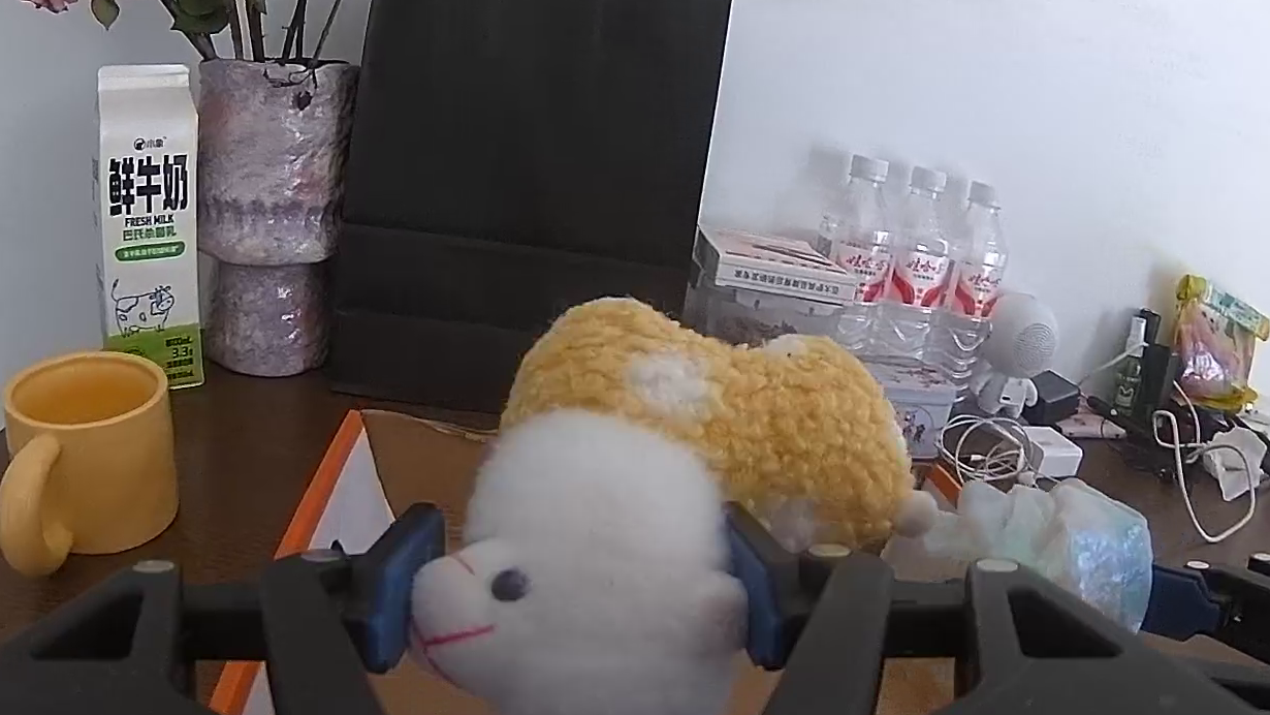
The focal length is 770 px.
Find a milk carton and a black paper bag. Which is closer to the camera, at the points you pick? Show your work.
Milk carton: at (149, 222), depth ≈ 46.4 cm
Black paper bag: at (532, 178), depth ≈ 52.6 cm
Comparison: 46.4 < 52.6
Answer: milk carton
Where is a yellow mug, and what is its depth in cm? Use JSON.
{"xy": [87, 466], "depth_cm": 30.9}
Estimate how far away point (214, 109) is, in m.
0.48
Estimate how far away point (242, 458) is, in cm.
44.5
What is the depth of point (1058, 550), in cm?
14.1
